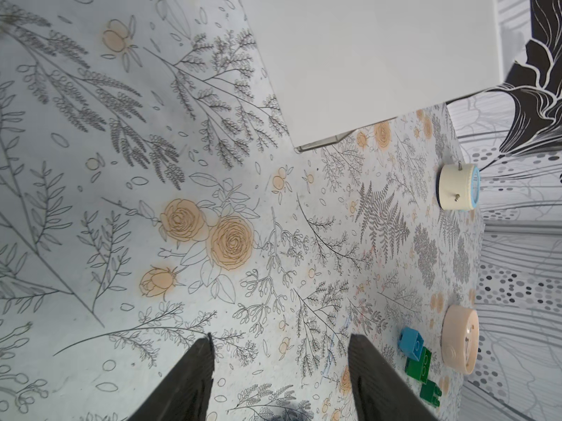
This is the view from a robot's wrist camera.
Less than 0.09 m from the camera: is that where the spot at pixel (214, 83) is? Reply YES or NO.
NO
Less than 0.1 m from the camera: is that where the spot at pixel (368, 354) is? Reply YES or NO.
YES
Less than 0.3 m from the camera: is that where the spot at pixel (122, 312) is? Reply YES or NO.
YES
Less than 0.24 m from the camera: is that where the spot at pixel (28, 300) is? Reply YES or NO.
YES
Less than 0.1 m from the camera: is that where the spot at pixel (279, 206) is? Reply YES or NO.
NO
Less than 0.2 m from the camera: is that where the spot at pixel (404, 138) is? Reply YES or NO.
NO
